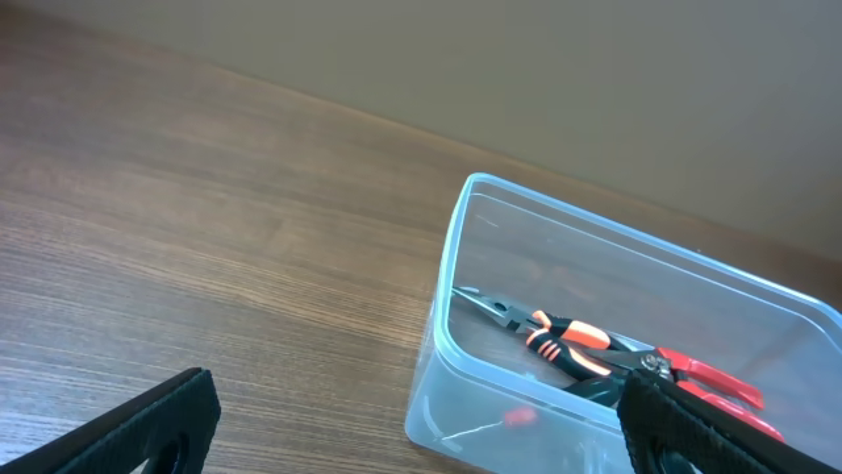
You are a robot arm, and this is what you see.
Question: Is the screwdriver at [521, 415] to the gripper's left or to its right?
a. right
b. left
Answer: a. right

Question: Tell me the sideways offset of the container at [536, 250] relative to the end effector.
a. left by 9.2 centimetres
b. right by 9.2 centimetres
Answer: b. right by 9.2 centimetres

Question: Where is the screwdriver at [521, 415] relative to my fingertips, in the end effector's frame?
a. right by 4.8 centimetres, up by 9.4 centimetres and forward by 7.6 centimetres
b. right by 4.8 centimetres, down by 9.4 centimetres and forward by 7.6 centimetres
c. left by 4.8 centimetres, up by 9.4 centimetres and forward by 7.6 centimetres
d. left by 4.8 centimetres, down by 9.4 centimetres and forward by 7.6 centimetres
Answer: b. right by 4.8 centimetres, down by 9.4 centimetres and forward by 7.6 centimetres

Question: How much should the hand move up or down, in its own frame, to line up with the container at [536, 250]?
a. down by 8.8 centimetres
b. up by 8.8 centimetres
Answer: a. down by 8.8 centimetres

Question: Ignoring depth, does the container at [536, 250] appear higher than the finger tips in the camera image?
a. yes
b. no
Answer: a. yes

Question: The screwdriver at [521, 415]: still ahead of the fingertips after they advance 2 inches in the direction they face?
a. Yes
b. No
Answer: a. Yes

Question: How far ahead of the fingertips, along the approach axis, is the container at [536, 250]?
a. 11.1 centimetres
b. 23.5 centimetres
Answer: b. 23.5 centimetres

